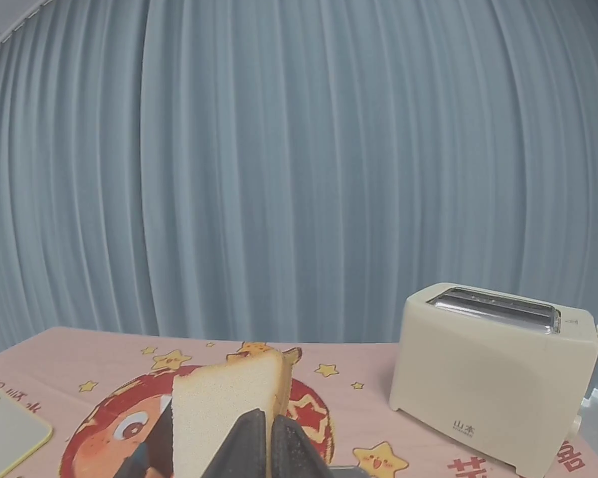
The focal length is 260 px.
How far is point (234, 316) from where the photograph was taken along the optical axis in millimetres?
1081

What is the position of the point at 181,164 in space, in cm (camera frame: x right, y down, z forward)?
(-48.3, -32.7, 102.7)

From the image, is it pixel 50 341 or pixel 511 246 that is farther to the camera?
pixel 511 246

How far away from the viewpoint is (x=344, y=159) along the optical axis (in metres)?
0.976

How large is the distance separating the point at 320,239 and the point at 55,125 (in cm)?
156.6

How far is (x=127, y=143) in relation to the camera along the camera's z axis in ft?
3.330

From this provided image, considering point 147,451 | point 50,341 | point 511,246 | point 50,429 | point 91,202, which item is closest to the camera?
point 147,451

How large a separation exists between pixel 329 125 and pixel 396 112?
255mm

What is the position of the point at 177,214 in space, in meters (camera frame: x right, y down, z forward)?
(-0.520, -0.116, 1.062)

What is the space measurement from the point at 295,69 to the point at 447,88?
0.596m

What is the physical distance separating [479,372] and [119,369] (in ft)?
1.906

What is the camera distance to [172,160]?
1.054 m

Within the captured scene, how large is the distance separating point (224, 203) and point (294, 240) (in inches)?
12.77

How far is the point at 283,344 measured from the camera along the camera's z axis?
20.44 inches

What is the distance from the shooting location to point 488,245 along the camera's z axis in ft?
3.159

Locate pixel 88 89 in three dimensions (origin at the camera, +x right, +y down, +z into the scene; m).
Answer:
(-1.057, -0.840, 1.041)

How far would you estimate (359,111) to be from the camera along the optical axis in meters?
0.961

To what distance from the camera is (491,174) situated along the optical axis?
93.7 centimetres

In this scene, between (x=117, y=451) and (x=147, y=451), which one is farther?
(x=117, y=451)

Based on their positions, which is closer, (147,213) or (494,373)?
(494,373)

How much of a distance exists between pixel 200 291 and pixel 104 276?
22.80 inches

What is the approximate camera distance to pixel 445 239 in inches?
38.50

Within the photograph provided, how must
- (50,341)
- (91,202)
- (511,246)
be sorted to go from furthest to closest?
(91,202), (511,246), (50,341)
